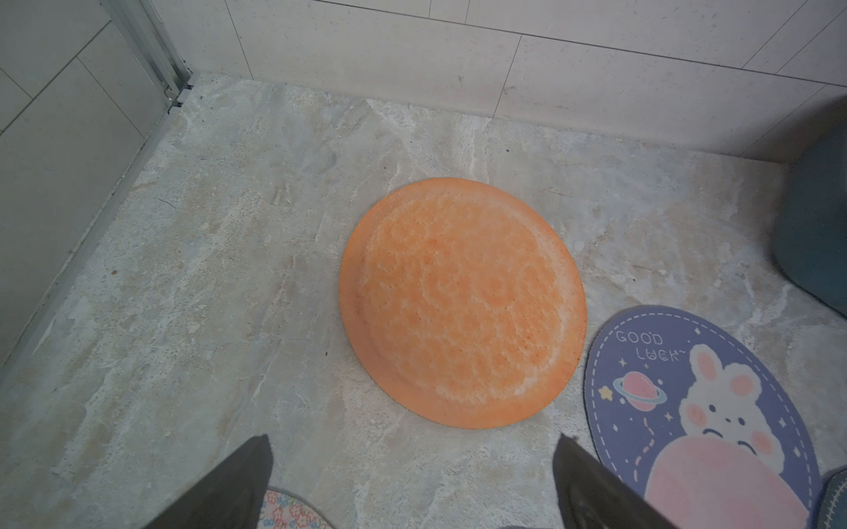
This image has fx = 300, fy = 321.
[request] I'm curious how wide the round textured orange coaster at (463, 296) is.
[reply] roughly 21.1 cm
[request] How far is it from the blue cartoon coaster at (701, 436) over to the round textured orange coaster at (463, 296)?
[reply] roughly 20.2 cm
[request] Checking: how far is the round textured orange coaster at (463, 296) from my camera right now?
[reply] roughly 24.8 cm
